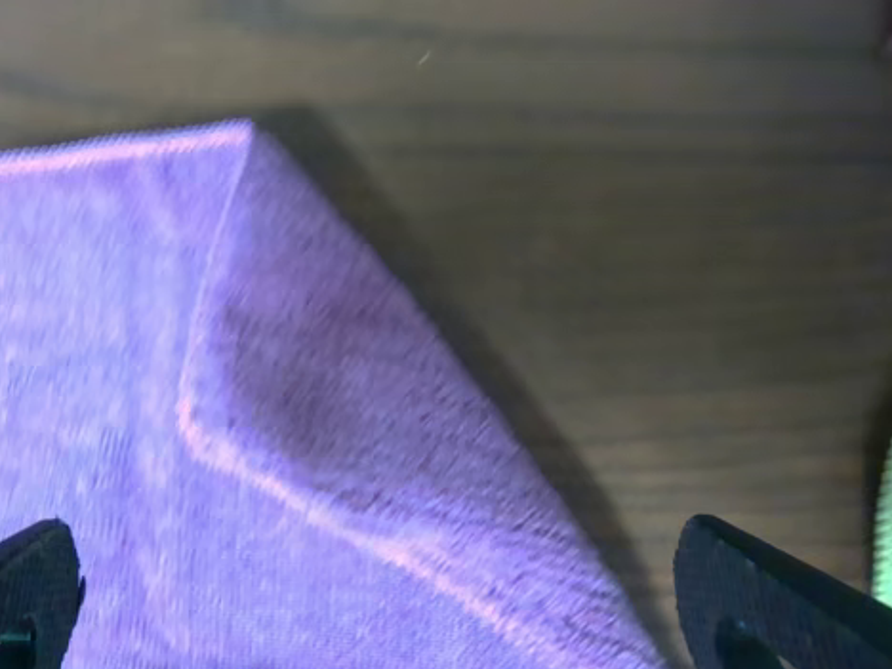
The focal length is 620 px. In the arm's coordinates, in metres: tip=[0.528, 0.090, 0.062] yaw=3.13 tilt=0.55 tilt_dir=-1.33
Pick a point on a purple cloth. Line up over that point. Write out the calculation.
Purple cloth: pixel (96, 336)
Where the gripper would land: (402, 507)
Error right in the picture ≈ -0.091 m
Error up in the picture ≈ 0.043 m
Picture right, in the arm's axes = (cos(yaw), sin(yaw)) = (cos(3.13), sin(3.13)) = (-1.000, 0.012)
Picture up, in the arm's axes = (-sin(yaw), cos(yaw)) = (-0.012, -1.000)
Move = error right × picture right + error up × picture up = -0.091 × (-1.000, 0.012) + 0.043 × (-0.012, -1.000) = (0.090, -0.044) m
New position = tip + move = (0.528, 0.090) + (0.090, -0.044) = (0.618, 0.046) m
Length of the move = √(0.090² + (-0.044)²) = 0.100 m
Lined up already (within 0.02 m)? 0.100 ≥ 0.02, so no
